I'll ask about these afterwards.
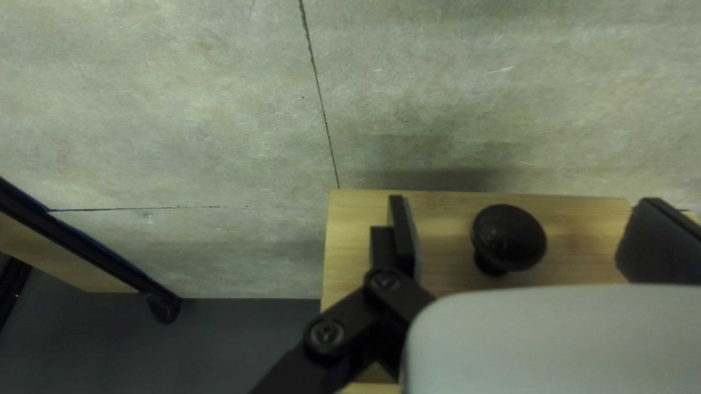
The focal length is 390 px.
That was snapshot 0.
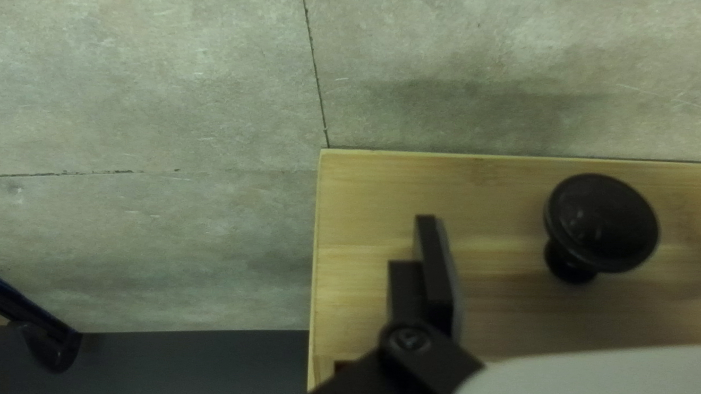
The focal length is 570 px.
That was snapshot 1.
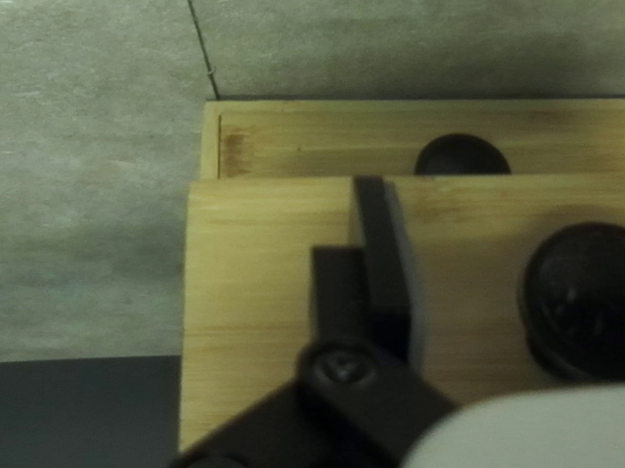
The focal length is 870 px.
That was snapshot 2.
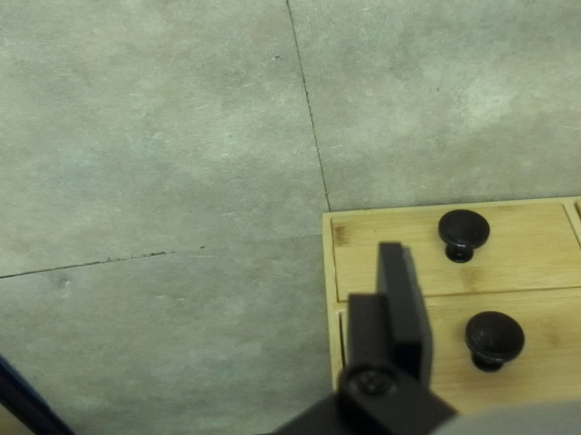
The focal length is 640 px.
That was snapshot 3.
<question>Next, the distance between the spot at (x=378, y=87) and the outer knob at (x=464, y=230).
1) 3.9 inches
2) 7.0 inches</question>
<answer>1)</answer>
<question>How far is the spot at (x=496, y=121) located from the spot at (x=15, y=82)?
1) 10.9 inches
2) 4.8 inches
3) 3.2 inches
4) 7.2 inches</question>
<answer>1)</answer>
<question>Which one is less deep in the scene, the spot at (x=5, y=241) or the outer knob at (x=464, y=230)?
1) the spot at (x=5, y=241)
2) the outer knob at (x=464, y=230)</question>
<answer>2)</answer>
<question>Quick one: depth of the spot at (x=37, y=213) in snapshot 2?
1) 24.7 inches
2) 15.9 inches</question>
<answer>2)</answer>
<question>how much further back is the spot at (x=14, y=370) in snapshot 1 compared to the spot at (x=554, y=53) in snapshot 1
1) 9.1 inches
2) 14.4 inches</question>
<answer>2)</answer>
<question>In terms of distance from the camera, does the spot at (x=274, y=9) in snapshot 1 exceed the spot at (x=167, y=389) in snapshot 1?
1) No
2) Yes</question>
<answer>1)</answer>
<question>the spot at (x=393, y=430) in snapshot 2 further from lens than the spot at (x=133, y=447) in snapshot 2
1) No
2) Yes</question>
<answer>1)</answer>
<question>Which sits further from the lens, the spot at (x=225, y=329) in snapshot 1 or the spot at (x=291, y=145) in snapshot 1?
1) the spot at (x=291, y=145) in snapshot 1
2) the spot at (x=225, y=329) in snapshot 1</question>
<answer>2)</answer>
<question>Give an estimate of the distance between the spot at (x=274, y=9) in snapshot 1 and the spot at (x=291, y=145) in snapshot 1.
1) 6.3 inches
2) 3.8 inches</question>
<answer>2)</answer>
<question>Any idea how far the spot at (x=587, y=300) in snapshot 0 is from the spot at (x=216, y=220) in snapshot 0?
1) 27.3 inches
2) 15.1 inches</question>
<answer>2)</answer>
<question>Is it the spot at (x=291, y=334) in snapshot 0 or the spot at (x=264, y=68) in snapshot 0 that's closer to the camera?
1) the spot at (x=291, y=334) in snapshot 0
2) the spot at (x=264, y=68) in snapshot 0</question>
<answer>2)</answer>
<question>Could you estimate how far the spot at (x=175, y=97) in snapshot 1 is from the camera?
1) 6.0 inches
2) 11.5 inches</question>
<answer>2)</answer>
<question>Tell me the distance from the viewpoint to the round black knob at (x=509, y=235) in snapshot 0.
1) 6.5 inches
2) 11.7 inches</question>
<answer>1)</answer>
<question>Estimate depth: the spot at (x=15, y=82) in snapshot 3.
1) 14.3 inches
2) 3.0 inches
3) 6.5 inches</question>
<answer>1)</answer>
